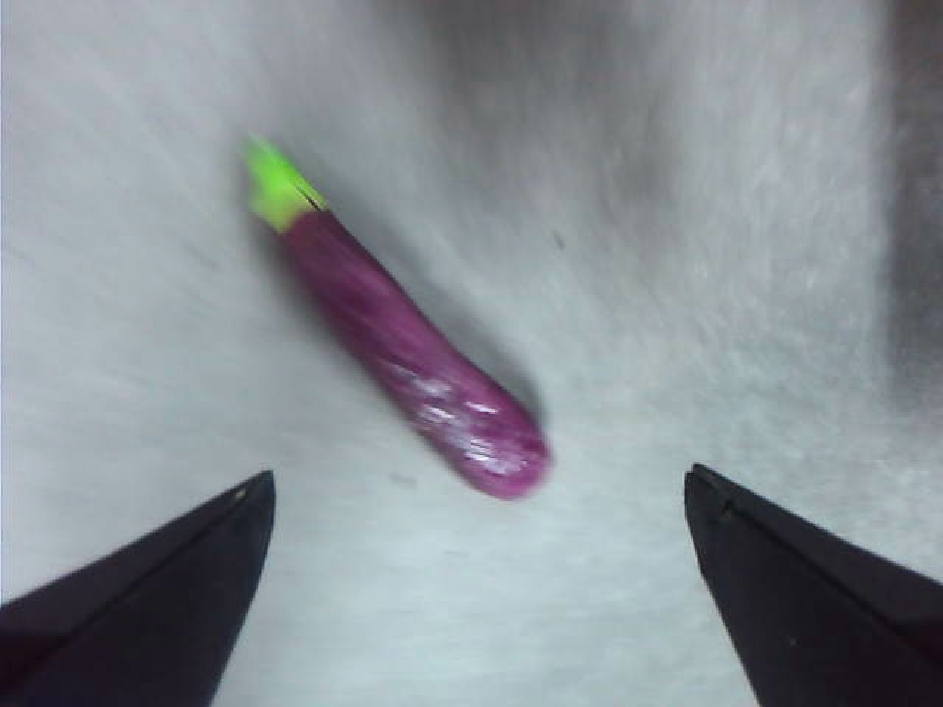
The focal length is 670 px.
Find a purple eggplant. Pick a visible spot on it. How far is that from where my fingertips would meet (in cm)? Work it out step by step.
Where the fingertips would meet: pixel (482, 489), depth: about 13.3 cm
Purple eggplant: pixel (473, 420), depth: about 24.7 cm
Forward = object depth - fingertip depth = 24.7 - 13.3 = 11.4 cm
Right of the fingertips: about -0.3 cm
Down from the fingertips: about -0.2 cm
Distance = sqrt(forward^2 + right^2 + down^2) = sqrt(11.4^2 + (-0.3)^2 + (-0.2)^2) = 11.4 cm
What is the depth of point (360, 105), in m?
0.277
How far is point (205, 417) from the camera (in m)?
0.272
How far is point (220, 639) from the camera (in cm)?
10.8
